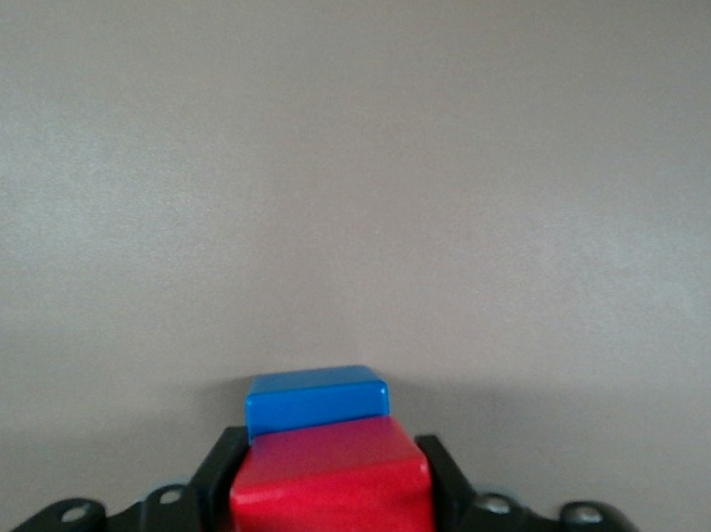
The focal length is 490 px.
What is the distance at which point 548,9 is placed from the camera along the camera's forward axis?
0.785 ft

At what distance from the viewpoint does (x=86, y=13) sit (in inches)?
8.23

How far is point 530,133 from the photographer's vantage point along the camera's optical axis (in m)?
0.233

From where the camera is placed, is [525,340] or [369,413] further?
[525,340]

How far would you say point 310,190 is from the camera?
0.711 feet

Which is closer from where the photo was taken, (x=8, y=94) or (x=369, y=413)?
(x=369, y=413)

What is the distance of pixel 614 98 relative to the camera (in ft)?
0.791

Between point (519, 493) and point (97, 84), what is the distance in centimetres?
26.0

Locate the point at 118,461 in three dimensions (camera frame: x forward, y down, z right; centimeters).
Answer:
(19.8, 8.0, -9.7)

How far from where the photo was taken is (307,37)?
221mm

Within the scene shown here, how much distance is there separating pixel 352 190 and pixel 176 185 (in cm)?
7.5

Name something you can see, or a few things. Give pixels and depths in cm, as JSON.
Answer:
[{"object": "blue cube", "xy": [315, 400], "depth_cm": 16.6}, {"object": "red block", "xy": [332, 505], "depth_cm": 12.8}]

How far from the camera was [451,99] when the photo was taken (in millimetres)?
229

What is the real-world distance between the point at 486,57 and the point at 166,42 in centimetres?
14.6

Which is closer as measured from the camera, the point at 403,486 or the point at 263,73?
the point at 403,486

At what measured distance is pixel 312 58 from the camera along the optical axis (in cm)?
22.1

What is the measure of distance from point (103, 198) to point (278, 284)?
0.080 m

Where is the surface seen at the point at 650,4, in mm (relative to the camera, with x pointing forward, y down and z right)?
(248, -135, 152)
